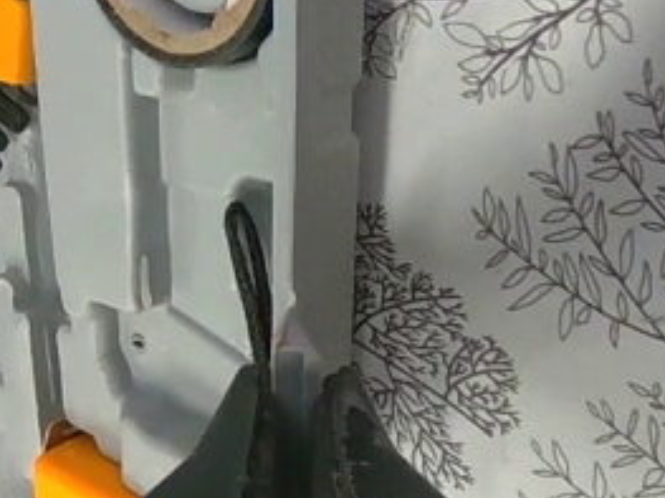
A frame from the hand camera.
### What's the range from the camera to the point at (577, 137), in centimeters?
14.0 cm

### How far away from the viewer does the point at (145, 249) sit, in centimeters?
18.0 cm

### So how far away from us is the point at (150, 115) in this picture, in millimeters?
173 mm

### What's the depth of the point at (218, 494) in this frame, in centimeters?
9.3 cm

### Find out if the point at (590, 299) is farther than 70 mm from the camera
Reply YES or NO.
YES

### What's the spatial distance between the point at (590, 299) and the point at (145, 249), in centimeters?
8.0 cm

